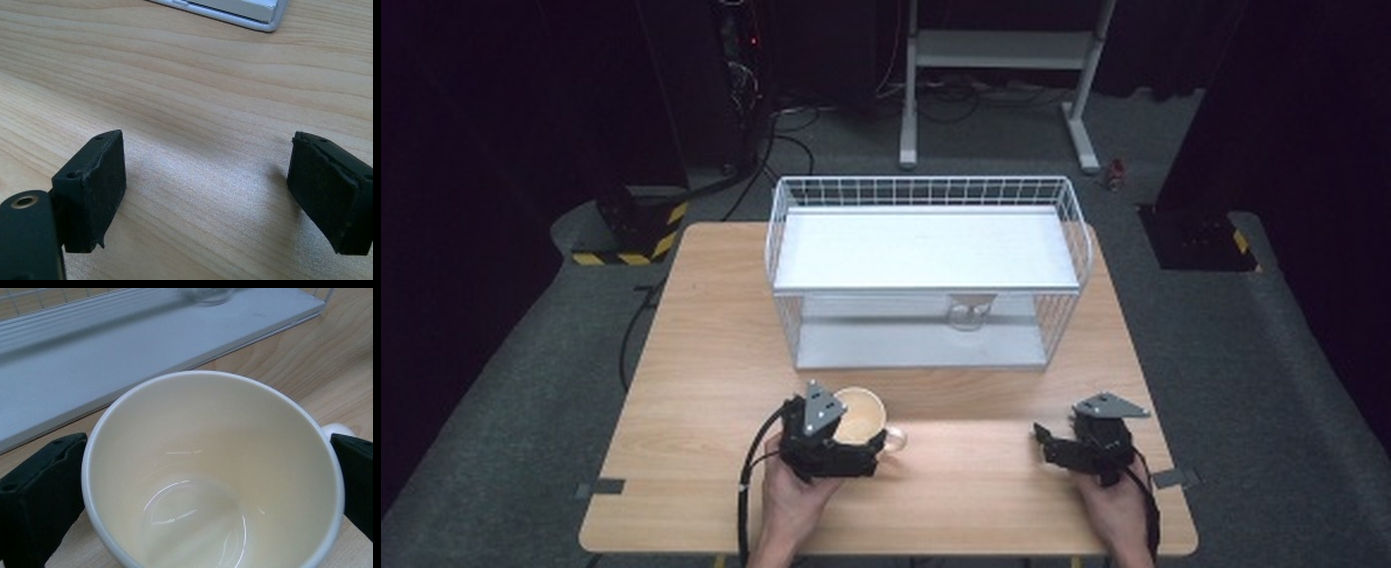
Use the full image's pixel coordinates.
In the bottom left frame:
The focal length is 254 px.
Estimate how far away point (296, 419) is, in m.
0.091
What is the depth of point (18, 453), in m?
0.181
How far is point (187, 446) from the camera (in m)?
0.121
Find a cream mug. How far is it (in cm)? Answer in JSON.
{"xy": [214, 475], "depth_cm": 13.2}
